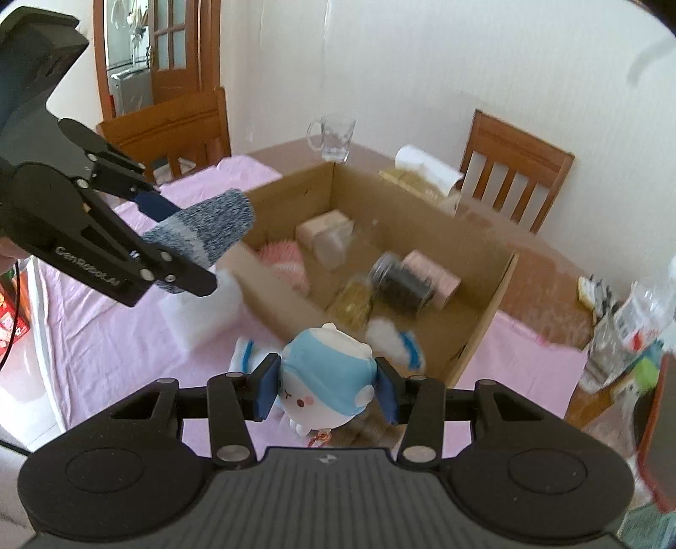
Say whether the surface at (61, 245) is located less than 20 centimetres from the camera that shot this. yes
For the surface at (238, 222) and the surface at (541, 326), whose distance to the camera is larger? the surface at (541, 326)
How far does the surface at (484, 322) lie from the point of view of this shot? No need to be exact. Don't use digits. twenty-four centimetres
